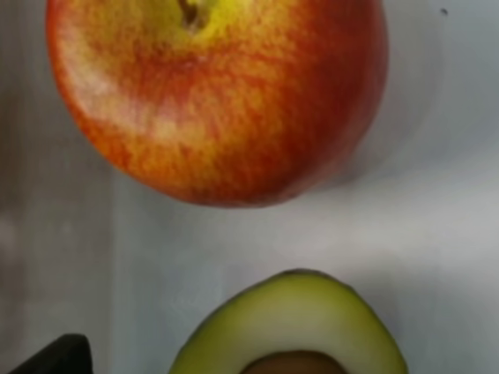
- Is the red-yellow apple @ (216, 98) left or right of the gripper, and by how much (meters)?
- 0.017 m to the left
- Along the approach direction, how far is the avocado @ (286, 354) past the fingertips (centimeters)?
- About 0.8 cm
